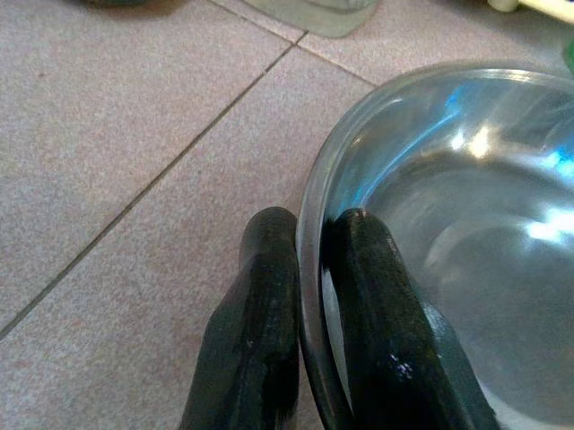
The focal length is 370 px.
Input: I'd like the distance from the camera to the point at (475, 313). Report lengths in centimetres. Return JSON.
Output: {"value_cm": 11.7}
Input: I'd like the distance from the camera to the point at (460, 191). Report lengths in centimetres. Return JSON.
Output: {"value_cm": 14.2}
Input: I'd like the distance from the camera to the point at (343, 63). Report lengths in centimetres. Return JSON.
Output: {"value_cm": 16.6}
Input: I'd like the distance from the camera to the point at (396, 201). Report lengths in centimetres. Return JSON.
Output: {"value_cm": 13.4}
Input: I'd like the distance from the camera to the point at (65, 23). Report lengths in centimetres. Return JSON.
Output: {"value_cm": 15.2}
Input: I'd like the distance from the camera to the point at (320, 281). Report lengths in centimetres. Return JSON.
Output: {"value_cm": 8.4}
